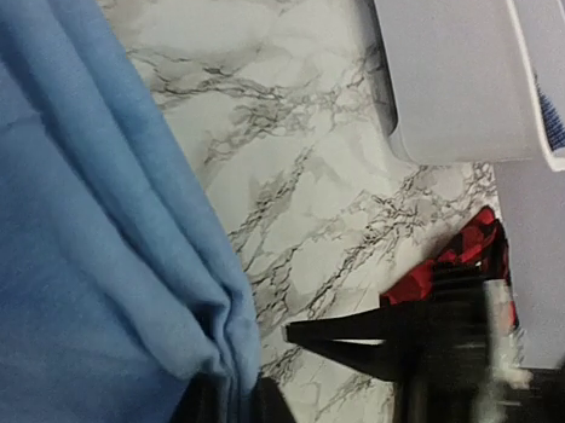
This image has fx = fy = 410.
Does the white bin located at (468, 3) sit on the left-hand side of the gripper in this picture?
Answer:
no
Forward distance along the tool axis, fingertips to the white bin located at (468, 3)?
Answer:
It's 24.9 cm.
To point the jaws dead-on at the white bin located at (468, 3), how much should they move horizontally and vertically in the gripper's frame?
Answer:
The gripper should go 19.4 cm right and 10.8 cm up.
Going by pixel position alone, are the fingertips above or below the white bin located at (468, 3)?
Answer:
The fingertips appear below the white bin located at (468, 3) in the picture.
